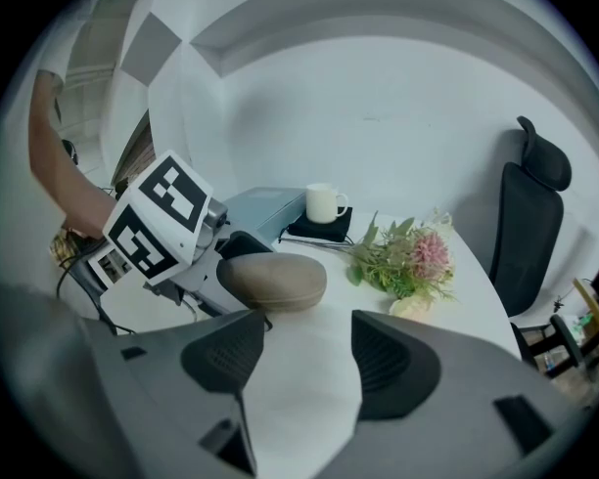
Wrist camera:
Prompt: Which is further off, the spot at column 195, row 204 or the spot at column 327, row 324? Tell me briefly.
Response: Looks like the spot at column 327, row 324.

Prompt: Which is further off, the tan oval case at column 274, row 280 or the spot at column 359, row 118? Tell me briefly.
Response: Looks like the spot at column 359, row 118.

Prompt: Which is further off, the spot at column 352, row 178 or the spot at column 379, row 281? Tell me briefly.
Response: Looks like the spot at column 352, row 178.

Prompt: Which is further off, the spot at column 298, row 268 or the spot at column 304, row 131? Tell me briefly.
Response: Looks like the spot at column 304, row 131.

